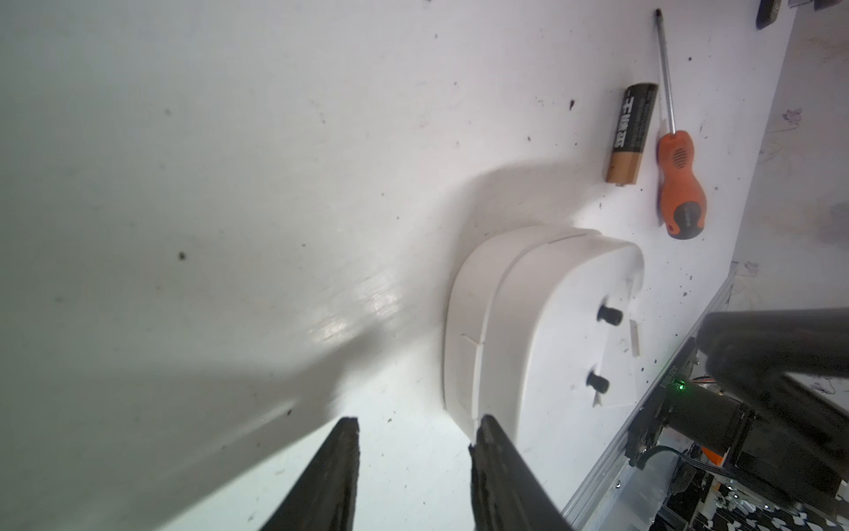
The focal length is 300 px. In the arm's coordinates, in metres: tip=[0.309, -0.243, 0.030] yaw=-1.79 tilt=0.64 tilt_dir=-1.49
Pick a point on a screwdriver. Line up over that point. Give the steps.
Screwdriver: pixel (682, 194)
Going straight down, the gripper lands at: (387, 391)
Offset right in the picture ≈ 0.234 m
Offset up in the picture ≈ 0.057 m
Picture right, in the arm's axes = (cos(yaw), sin(yaw)) = (cos(-1.79), sin(-1.79)) = (-0.217, -0.976)
Picture up, in the arm's axes = (-sin(yaw), cos(yaw)) = (0.976, -0.217)
Move = offset right × picture right + offset up × picture up = 0.234 × (-0.217, -0.976) + 0.057 × (0.976, -0.217) = (0.005, -0.241) m
New position = tip + move = (0.309, -0.243) + (0.005, -0.241) = (0.314, -0.484) m
Distance to move = √(0.005² + (-0.241)²) = 0.241 m
Lined up before moving (within 0.02 m)? 0.241 ≥ 0.02, so no
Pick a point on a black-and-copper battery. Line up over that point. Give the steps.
Black-and-copper battery: pixel (638, 102)
Going straight down, the gripper lands at: (387, 391)
Offset right in the picture ≈ 0.149 m
Offset up in the picture ≈ 0.106 m
Picture right, in the arm's axes = (cos(yaw), sin(yaw)) = (cos(-1.79), sin(-1.79)) = (-0.217, -0.976)
Picture up, in the arm's axes = (-sin(yaw), cos(yaw)) = (0.976, -0.217)
Move = offset right × picture right + offset up × picture up = 0.149 × (-0.217, -0.976) + 0.106 × (0.976, -0.217) = (0.071, -0.168) m
New position = tip + move = (0.309, -0.243) + (0.071, -0.168) = (0.380, -0.411) m
Distance to move = √(0.071² + (-0.168)²) = 0.182 m
Lined up before moving (within 0.02 m)? 0.182 ≥ 0.02, so no
